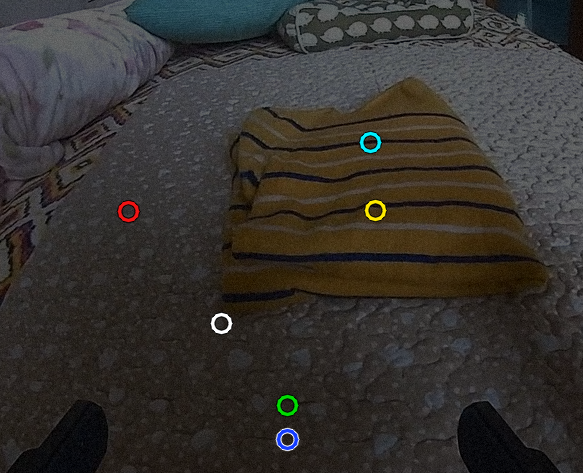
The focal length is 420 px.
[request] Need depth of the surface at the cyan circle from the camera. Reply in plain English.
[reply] The distance between the camera and the surface at the cyan circle comes out to 33.5 centimetres.
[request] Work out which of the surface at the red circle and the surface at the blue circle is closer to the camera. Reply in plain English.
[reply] Checking the surface at the red circle against the surface at the blue circle, the one with less depth is the surface at the blue circle.
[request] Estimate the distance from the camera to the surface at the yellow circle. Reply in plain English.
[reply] The distance between the lens and the surface at the yellow circle is 27.0 centimetres.
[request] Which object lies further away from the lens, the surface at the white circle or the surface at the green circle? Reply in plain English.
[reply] Between the surface at the white circle and the surface at the green circle, the object deeper in the scene is the surface at the white circle.
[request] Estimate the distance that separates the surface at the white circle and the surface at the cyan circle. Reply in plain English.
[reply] In the real scene, the surface at the white circle and the surface at the cyan circle are separated by 18.7 centimetres, point to point.
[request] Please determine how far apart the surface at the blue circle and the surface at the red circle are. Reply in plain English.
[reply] The direct distance between the surface at the blue circle and the surface at the red circle works out to 30.5 centimetres.
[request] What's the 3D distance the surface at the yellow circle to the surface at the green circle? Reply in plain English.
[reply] From the surface at the yellow circle to the surface at the green circle it is 13.6 centimetres.
